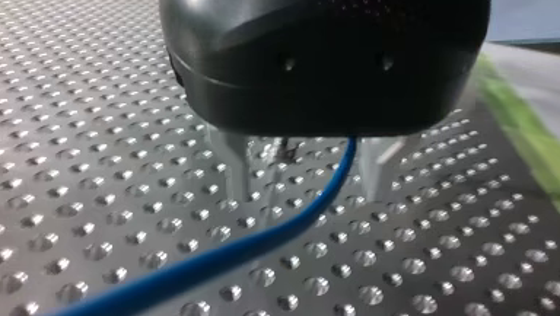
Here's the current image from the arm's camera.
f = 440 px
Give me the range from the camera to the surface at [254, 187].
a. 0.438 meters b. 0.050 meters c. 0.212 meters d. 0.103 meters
c
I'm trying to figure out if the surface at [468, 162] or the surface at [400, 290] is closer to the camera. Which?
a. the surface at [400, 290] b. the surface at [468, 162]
a
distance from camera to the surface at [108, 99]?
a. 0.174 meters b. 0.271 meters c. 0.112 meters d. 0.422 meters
b
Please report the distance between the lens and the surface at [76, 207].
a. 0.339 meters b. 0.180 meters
b
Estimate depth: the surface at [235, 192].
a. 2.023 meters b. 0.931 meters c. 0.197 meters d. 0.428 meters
c
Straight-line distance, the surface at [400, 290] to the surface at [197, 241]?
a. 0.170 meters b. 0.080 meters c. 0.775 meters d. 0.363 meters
b
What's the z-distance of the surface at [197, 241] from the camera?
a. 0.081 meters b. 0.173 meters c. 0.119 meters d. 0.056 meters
b
